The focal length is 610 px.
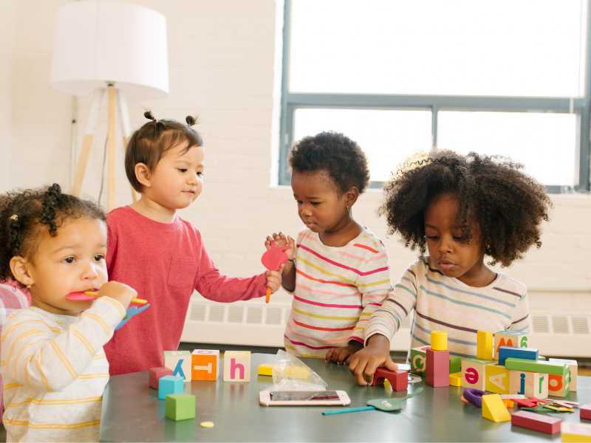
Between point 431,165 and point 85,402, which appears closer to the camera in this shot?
point 85,402

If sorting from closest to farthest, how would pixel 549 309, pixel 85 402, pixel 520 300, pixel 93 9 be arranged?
pixel 85 402 → pixel 520 300 → pixel 93 9 → pixel 549 309

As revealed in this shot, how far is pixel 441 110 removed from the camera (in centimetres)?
344

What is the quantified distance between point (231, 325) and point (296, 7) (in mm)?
1812

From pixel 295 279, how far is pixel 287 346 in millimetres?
186

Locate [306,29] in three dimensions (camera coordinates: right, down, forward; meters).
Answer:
(0.07, -1.09, 3.45)

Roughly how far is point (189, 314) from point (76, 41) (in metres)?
1.42

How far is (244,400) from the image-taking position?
1008 millimetres

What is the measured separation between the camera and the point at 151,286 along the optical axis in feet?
5.36

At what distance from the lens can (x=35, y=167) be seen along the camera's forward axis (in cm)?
331

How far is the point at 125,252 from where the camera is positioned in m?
1.62

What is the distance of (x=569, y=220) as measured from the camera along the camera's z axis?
10.4 ft

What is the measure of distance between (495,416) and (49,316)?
2.53 feet

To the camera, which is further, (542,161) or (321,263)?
(542,161)

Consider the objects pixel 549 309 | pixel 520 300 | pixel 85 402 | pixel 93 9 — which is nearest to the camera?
pixel 85 402

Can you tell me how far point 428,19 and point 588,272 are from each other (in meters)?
1.62

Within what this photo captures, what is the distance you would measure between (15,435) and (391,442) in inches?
25.5

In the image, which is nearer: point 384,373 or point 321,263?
point 384,373

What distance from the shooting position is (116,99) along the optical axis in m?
2.76

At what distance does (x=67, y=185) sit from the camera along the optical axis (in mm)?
3312

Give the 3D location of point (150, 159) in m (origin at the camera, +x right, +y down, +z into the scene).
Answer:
(-0.39, -0.17, 1.63)

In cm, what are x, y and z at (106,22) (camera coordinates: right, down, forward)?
(-80, -85, 258)

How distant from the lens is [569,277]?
317 cm
